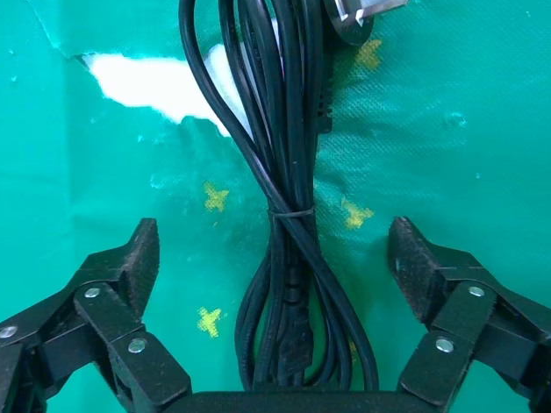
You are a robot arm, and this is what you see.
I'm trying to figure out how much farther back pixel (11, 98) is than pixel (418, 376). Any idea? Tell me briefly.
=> Just about 12.3 centimetres.
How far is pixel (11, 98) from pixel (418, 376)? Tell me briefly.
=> Around 23.4 centimetres, point to point.
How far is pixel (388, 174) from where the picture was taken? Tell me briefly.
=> About 16.8 centimetres.
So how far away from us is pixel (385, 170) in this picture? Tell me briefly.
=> Estimated at 16.8 centimetres.
